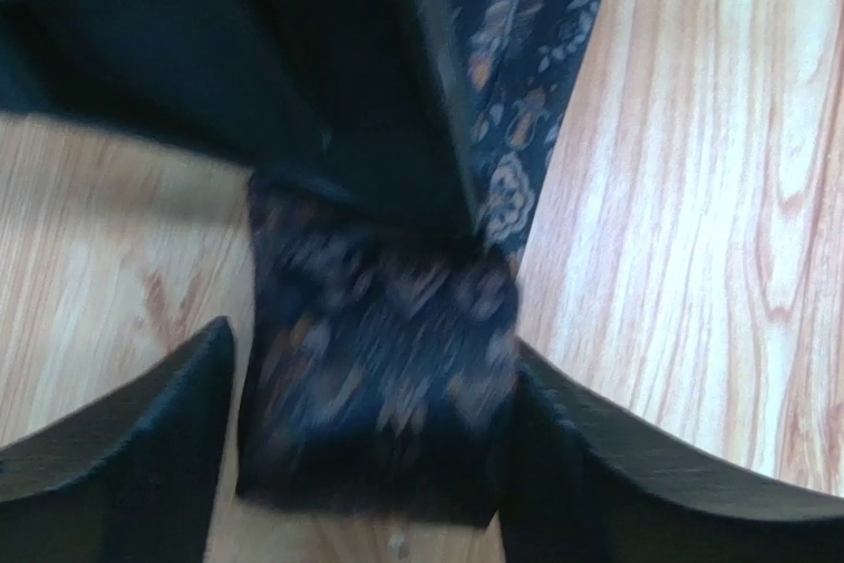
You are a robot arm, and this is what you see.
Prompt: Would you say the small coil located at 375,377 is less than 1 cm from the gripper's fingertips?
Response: No.

